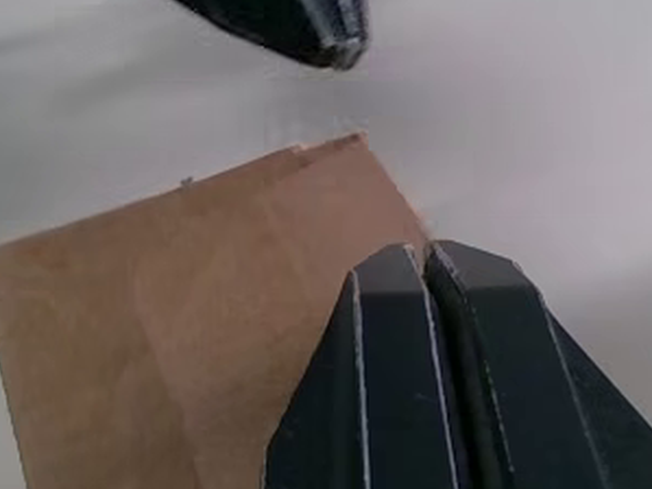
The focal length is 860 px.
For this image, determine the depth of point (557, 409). 7 cm
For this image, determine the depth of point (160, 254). 12 cm
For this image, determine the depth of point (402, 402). 7 cm
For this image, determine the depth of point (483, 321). 7 cm
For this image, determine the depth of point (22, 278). 12 cm
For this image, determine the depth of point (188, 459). 10 cm
